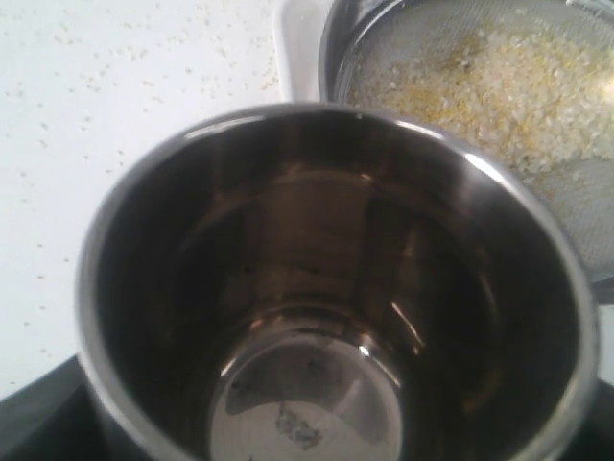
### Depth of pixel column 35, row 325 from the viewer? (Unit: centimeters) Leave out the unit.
23

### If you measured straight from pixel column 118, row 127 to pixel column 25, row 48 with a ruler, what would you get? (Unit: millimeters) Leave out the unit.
80

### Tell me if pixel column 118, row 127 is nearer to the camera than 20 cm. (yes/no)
No

